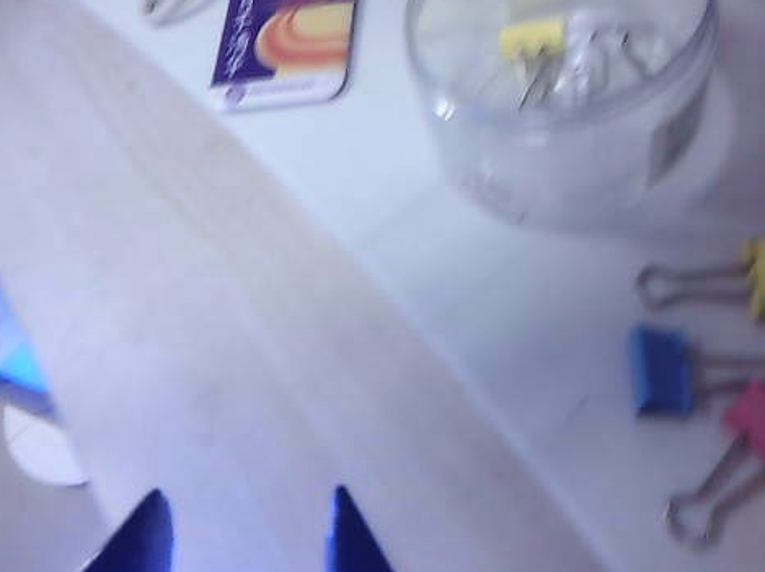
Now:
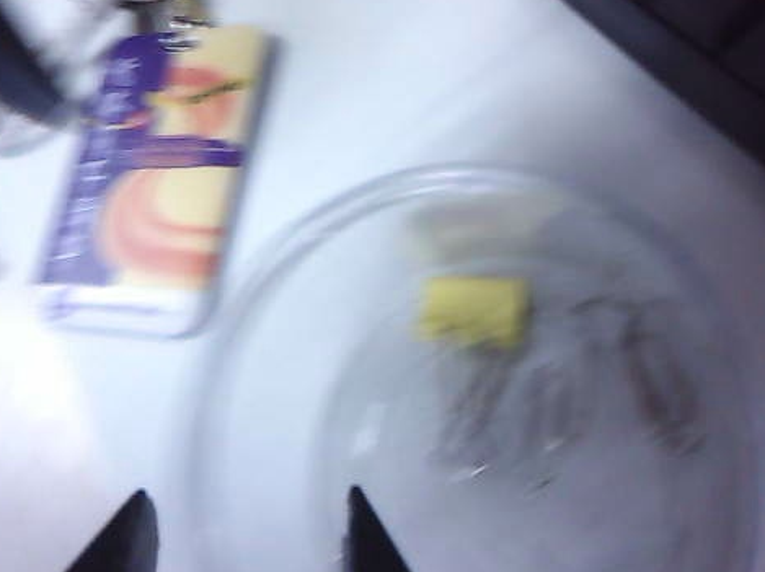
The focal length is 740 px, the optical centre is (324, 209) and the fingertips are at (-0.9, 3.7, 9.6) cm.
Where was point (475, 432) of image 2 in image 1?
[541, 97]
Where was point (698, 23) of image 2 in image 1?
out of view
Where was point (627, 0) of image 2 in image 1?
out of view
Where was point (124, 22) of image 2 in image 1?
out of view
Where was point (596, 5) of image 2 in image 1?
out of view
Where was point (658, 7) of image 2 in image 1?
out of view
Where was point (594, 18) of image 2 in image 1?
out of view
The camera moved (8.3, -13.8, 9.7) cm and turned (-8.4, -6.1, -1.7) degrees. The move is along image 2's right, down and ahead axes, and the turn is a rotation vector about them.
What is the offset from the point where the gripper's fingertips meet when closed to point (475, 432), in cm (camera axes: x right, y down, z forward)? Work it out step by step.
Match in image 1: (541, 97)
Lens distortion: small
With the camera's turn undone = (541, 97) rotated by (8.4, 6.1, 1.7) degrees = (644, -16)
Disparity in y = -16 - 432 = -448 px
Pixels from centre = -16 - 209 = -225 px
Depth = (focal length * move down - pixels from centre * move ahead) / disparity = (740 * (-13.8) - (-225) * 9.7) / (-448) = (-10212 - (-2182.5)) / (-448) = -8029.5 / (-448) = 17.9 cm
Right of the camera = (x - centre x) * depth / focal length = (475 - 324) * 17.9 / 740 = 3.7 cm
Down from the camera = (y - centre y) * depth / focal length = (432 - 209) * 17.9 / 740 = 5.4 cm
Offset = (right, down, depth) - fingertips = (3.7, 5.4, 17.9) - (-0.9, 3.7, 9.6) = (4.6, 1.7, 8.3) cm
Between the fingers? no
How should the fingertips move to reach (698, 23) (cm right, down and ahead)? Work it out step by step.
Match in image 1: out of view, so can't triangulate
Depth by eye ≈ 18.4 cm
Right of the camera = (x - centre x) * depth / focal length = (698 - 324) * 18.4 / 740 = 9.3 cm
Down from the camera = (y - centre y) * depth / focal length = (23 - 209) * 18.4 / 740 = -4.6 cm
Offset = (right, down, depth) - fingertips = (9.3, -4.6, 18.4) - (-0.9, 3.7, 9.6) = (10.2, -8.3, 8.8) cm
Between the fingers? no
